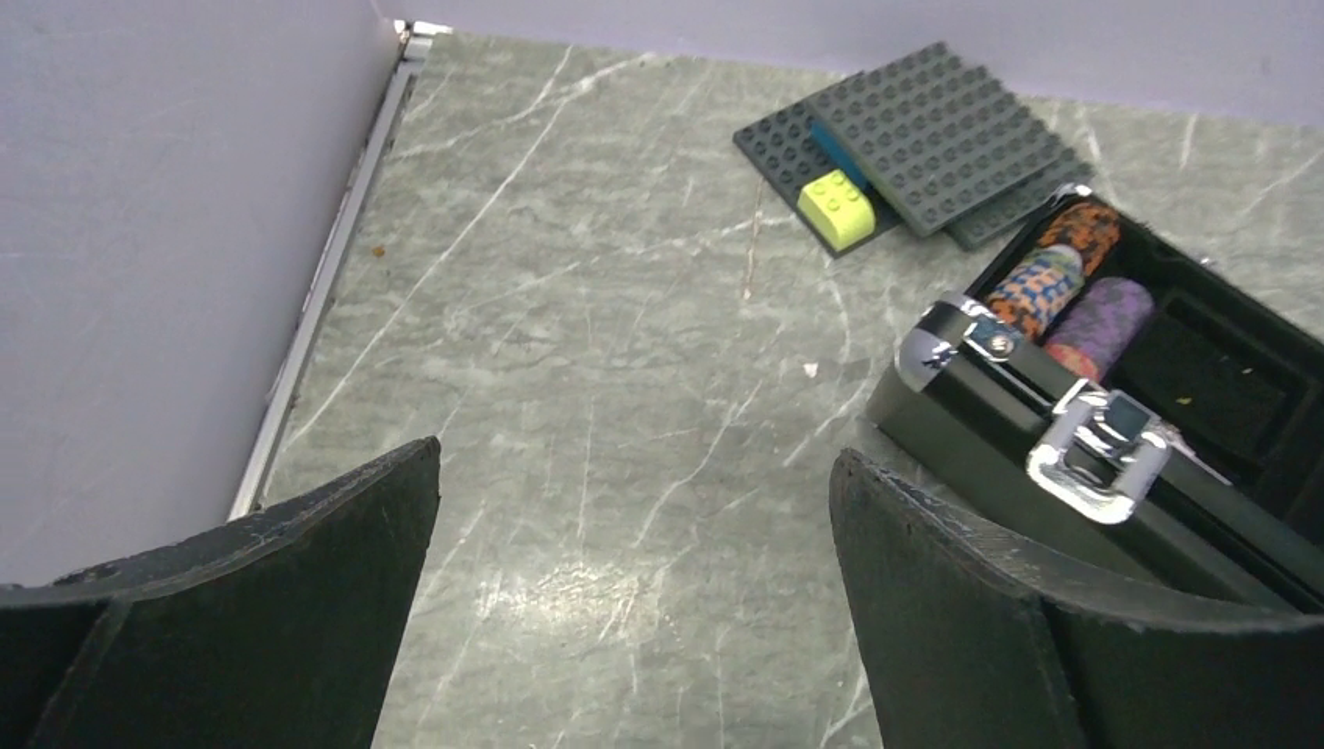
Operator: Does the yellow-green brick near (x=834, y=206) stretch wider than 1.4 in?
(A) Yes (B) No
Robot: (A) Yes
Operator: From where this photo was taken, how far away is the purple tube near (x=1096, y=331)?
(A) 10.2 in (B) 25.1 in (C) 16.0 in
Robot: (C) 16.0 in
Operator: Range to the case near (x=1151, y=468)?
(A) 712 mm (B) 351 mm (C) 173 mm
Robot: (C) 173 mm
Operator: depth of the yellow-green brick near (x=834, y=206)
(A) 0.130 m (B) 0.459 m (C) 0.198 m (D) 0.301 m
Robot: (B) 0.459 m
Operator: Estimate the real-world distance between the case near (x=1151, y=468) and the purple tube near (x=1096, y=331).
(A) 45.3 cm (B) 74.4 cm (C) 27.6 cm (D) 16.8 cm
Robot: (C) 27.6 cm
